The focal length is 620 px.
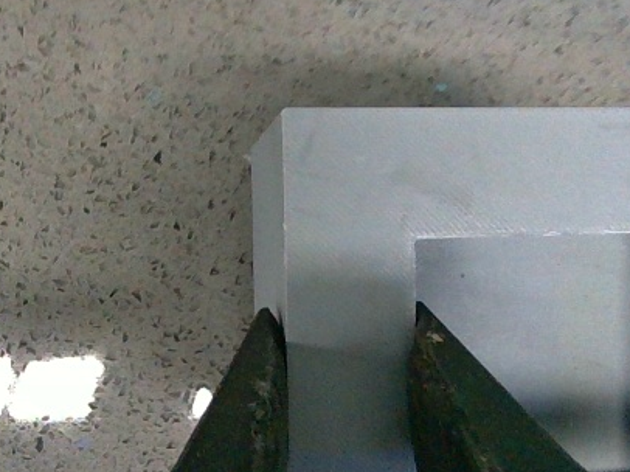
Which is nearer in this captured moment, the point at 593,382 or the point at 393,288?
the point at 393,288

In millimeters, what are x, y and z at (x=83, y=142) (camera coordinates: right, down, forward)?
(-66, -27, 172)

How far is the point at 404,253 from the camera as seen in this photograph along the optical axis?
0.09 m

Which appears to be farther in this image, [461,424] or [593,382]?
[593,382]

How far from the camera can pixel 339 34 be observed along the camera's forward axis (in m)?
0.19

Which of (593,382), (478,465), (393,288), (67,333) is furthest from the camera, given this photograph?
(67,333)

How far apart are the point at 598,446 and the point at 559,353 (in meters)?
0.02

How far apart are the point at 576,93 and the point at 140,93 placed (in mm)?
145

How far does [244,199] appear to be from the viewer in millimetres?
184

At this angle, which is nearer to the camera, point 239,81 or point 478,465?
point 478,465

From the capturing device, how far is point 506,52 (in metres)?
0.21

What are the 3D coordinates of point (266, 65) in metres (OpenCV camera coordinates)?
(-0.015, -0.052, 0.186)

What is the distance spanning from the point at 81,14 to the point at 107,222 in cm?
6.0

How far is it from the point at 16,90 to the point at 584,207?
147 millimetres

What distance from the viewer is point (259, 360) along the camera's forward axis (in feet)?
0.28

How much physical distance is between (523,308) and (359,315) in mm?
37

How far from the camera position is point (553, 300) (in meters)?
0.11

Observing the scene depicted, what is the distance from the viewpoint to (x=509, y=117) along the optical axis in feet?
0.31

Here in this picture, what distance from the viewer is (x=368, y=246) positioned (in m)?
0.09

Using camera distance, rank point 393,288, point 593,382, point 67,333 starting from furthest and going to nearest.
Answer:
1. point 67,333
2. point 593,382
3. point 393,288

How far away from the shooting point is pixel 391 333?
0.09m

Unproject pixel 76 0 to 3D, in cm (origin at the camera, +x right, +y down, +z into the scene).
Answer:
(-6.8, -6.7, 17.1)

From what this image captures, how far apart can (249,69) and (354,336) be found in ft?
0.38
